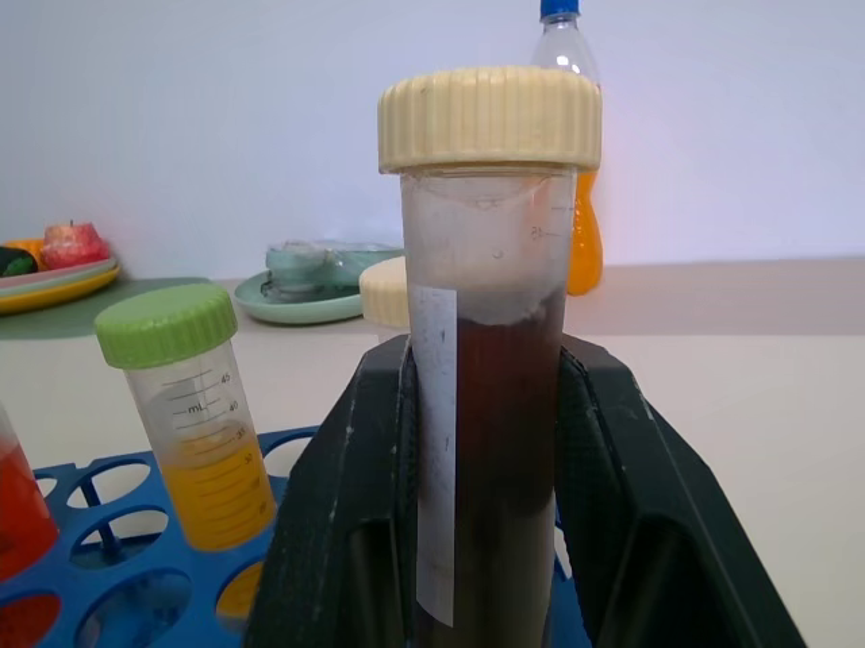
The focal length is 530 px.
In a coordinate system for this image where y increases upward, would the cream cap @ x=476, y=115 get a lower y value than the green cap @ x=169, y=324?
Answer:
no
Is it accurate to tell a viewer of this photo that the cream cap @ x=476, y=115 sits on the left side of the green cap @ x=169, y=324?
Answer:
no
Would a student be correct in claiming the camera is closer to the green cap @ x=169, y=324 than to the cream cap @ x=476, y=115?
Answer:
no
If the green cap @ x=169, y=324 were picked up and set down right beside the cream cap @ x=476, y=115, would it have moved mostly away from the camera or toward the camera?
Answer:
toward the camera
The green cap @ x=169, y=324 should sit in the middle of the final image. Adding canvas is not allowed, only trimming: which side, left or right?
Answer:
right
